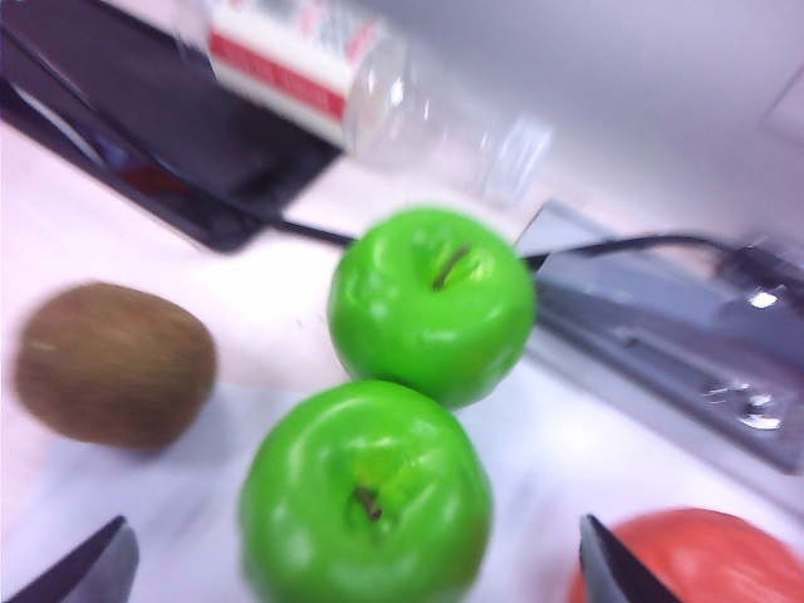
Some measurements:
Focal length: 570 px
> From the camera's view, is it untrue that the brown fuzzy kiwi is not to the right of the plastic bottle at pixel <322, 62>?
No.
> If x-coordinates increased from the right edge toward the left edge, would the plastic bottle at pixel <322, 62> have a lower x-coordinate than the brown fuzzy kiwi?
Yes.
